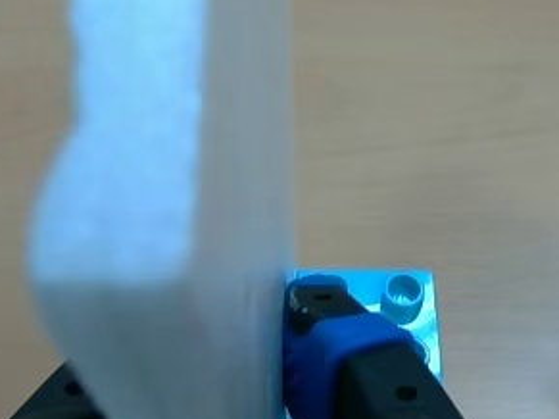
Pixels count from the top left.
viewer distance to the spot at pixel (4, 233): 30 centimeters
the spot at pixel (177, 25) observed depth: 6 centimeters
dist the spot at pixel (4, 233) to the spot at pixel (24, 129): 6 centimeters
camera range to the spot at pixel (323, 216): 27 centimeters
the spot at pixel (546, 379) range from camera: 21 centimeters
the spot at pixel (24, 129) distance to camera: 34 centimeters
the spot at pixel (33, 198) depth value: 31 centimeters
